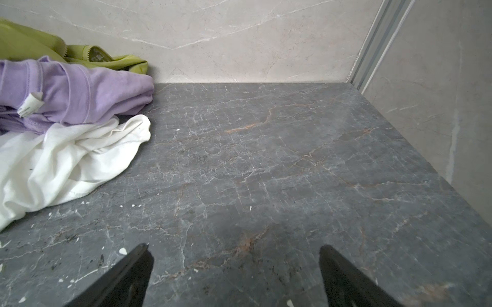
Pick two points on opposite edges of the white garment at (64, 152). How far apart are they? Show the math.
Actual span: about 9.4 cm
Edge pixels: (53, 124), (83, 196)
Apparent span = sqrt((83 - 53)^2 + (196 - 124)^2) = 78 px
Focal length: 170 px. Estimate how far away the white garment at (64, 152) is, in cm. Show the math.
Depth = focal length * actual span / apparent span = 170 * 9.4 / 78 = 20.5 cm
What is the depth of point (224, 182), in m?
0.225
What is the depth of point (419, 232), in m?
0.183
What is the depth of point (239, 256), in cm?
16.8
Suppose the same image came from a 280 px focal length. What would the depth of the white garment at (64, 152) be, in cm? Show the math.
Depth = focal length * actual span / apparent span = 280 * 9.4 / 78 = 33.7 cm
